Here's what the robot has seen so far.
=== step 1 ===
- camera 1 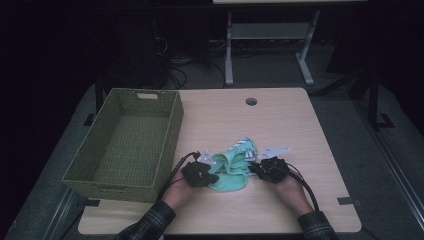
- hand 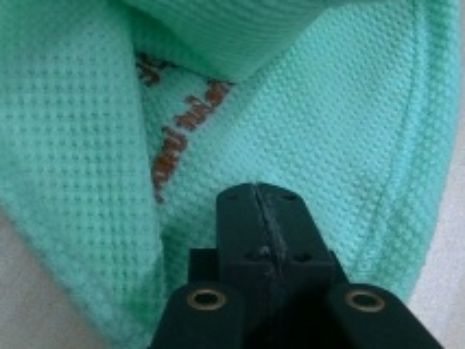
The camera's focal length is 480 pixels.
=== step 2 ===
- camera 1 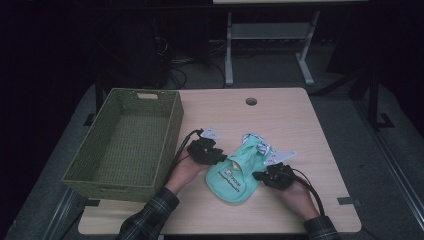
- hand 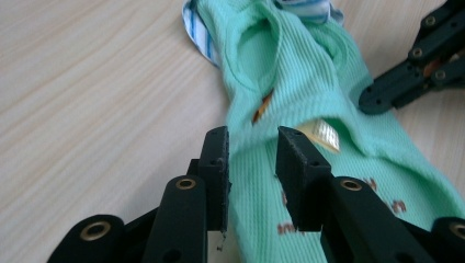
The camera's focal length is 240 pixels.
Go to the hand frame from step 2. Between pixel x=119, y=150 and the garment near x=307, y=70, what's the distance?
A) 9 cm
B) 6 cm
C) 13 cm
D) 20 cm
C)
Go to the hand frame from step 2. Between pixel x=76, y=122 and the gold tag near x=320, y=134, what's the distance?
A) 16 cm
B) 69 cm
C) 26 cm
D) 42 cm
A)
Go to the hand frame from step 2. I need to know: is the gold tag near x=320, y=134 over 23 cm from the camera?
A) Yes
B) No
B)
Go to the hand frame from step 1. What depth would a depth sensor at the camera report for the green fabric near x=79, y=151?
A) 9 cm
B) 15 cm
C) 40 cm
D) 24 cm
A)
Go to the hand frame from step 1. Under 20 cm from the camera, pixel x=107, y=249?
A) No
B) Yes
B)
